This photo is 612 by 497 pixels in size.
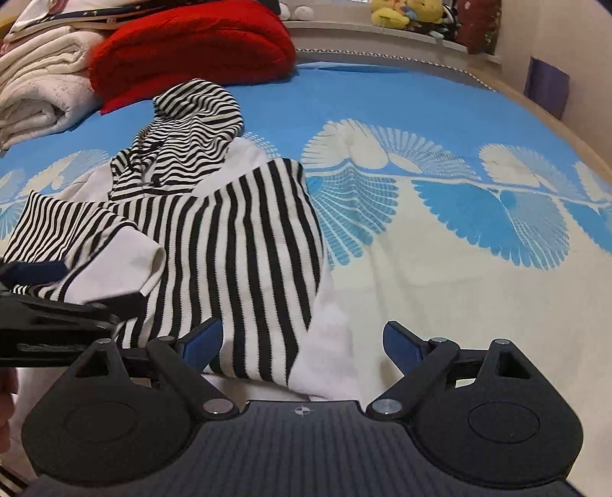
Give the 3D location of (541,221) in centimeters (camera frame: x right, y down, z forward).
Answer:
(32.8, -4.6, 29.3)

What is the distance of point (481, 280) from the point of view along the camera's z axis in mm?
231

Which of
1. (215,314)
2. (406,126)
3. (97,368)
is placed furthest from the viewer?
(406,126)

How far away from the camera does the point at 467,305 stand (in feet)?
0.702

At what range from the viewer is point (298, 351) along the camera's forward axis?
0.168m

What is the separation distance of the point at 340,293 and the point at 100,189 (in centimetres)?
35.8

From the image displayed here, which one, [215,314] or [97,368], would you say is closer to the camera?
[97,368]

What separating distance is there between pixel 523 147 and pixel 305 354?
0.626 m

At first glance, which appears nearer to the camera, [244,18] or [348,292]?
[348,292]

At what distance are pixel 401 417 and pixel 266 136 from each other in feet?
1.420

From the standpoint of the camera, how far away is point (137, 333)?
0.598 ft

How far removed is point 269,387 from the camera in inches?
6.51

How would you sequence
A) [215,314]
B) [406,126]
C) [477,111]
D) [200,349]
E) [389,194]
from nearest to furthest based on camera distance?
[200,349] < [215,314] < [389,194] < [406,126] < [477,111]

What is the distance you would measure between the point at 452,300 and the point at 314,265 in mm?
122

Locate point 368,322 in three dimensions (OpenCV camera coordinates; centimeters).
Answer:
(4.7, 5.0, 20.3)

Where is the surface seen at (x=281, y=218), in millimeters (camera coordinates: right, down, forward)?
(-19, -31, 243)

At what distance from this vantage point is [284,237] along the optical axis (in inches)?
9.09

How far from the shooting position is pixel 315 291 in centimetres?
19.9

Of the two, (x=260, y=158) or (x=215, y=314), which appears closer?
(x=215, y=314)

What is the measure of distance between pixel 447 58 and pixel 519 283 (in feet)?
4.047

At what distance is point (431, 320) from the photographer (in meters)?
0.206

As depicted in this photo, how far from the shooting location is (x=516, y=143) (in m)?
0.464

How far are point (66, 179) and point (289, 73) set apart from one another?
63.7 cm
